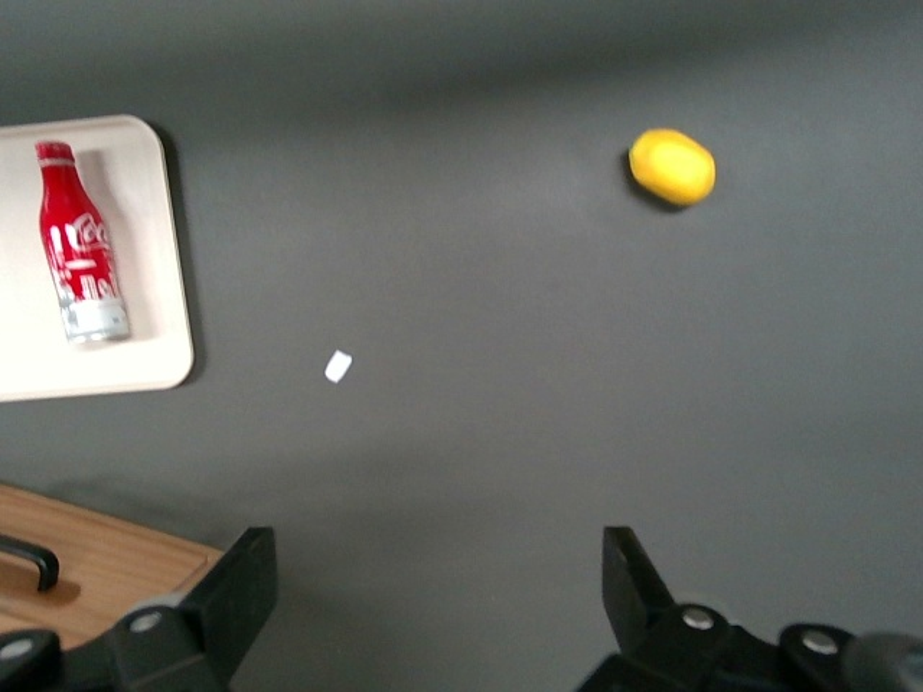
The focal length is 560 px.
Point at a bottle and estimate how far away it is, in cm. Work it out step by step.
Position in the image: (75, 238)
Endpoints: (51, 142), (100, 339)
Size in pixels = sqrt((100 - 51)^2 + (339 - 142)^2) = 203 px
Real size: about 18.4 cm
Distance from the camera = focal length * real size / size in pixels = 560 * 18.4 / 203 = 50.8 cm
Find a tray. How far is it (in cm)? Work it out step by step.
Position in the image: (117, 150)
Endpoints: (76, 122), (97, 392)
Size in pixels = sqrt((97 - 76)^2 + (392 - 122)^2) = 271 px
Real size: about 27.0 cm
Distance from the camera = focal length * real size / size in pixels = 560 * 27.0 / 271 = 55.8 cm
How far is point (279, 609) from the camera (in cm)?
59.3
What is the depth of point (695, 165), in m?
0.488
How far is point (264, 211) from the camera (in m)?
0.547
